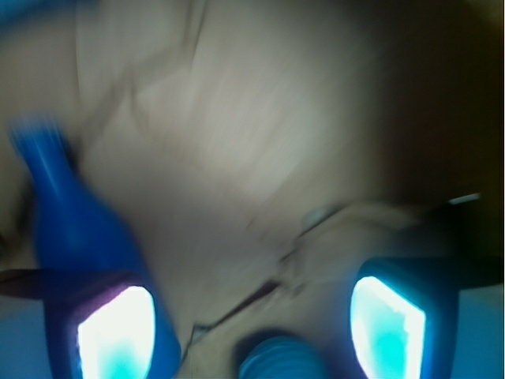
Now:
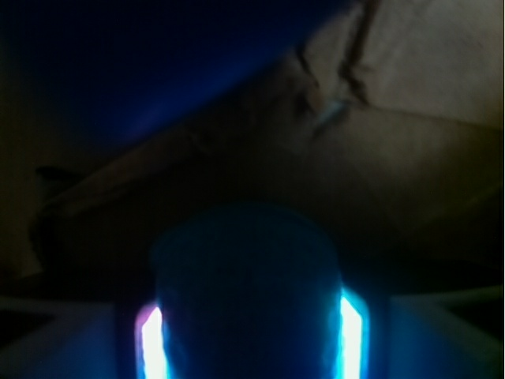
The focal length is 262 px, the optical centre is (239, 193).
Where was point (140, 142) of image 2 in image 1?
[237, 312]
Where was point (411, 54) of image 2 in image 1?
[319, 268]
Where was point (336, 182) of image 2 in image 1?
[307, 312]
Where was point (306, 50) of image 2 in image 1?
[286, 275]
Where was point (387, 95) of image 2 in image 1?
[316, 281]
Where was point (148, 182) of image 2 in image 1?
[240, 325]
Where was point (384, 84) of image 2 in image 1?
[313, 278]
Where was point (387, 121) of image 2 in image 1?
[318, 288]
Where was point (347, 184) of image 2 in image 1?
[311, 312]
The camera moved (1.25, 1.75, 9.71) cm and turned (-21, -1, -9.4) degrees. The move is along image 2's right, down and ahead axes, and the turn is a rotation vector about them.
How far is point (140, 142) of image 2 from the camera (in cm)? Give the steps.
Match in image 1: (237, 312)
Lens distortion: small
Corrected for the turn = (237, 312) rotated by (21, 1, 9.4) degrees = (231, 208)
Shift in x = 231 - 140 = 91 px
Pixels from centre = 231 - 239 = -8 px
Depth = (focal length * move right - pixels from centre * move ahead) / shift = (262 * 1.25 - (-8) * 9.71) / 91 = (327.5 - (-77.68)) / 91 = 405.18 / 91 = 4.5 cm
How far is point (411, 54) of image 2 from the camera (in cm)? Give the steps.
Match in image 1: (319, 268)
Lens distortion: too large to triangulate
Depth ≈ 4.0 cm
